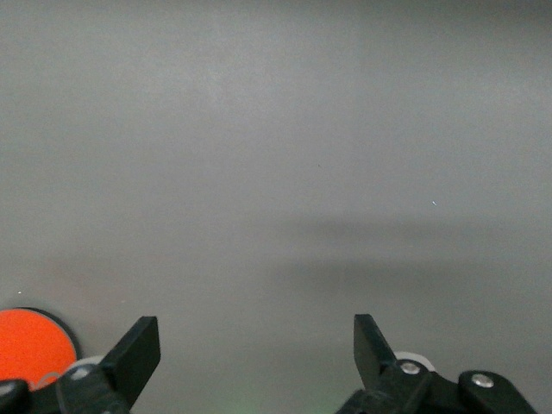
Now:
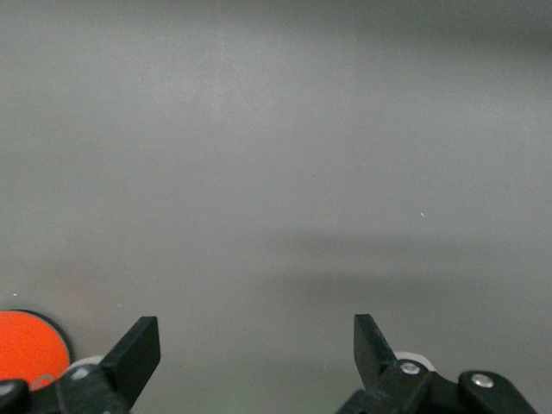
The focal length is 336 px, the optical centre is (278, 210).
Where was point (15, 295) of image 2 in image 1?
[19, 293]
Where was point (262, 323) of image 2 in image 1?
[268, 317]
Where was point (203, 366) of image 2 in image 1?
[210, 361]
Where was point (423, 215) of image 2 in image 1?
[433, 202]
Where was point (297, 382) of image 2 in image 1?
[306, 376]
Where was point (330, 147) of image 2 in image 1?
[334, 134]
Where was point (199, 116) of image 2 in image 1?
[196, 104]
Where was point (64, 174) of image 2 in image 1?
[61, 170]
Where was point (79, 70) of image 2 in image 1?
[71, 60]
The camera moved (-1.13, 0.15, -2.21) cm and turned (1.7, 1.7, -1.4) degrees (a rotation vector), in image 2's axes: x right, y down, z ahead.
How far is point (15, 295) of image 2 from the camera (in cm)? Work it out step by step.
Same point in image 1: (19, 293)
Lens distortion: small
With the camera's turn undone = (19, 293) rotated by (-1.7, -1.7, 1.4) degrees = (-2, 299)
Disparity in x = -2 − 15 = -17 px
Pixels from centre = -2 − 278 = -280 px
Depth = (focal length × move right − pixels from centre × move ahead) ÷ disparity = (336 × (-1.13) − (-280) × (-2.21)) ÷ (-17) = (-379.68 − 618.8) ÷ (-17) = -998.48 ÷ (-17) = 58.7 cm
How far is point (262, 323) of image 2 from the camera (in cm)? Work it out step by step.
Same point in image 1: (268, 317)
Lens distortion: small
With the camera's turn undone = (268, 317) rotated by (-1.7, -1.7, 1.4) degrees = (255, 328)
Disparity in x = 255 − 262 = -7 px, too small to triangulate
Estimated depth ≈ 59.8 cm
